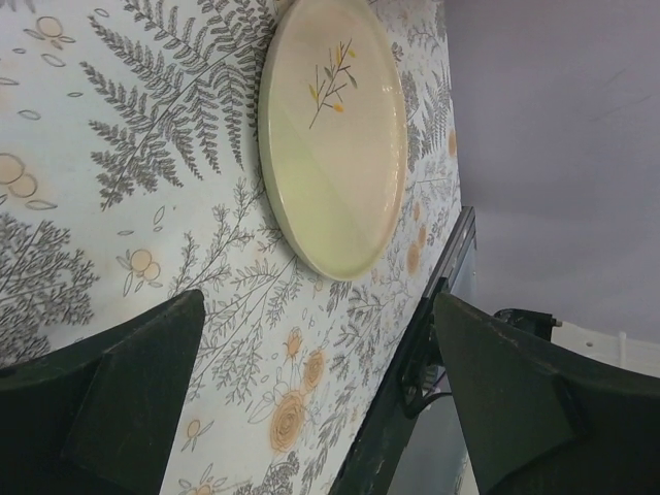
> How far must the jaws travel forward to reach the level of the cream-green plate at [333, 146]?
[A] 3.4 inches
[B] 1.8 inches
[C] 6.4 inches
C
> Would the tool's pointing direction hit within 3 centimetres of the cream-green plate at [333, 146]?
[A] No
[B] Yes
A
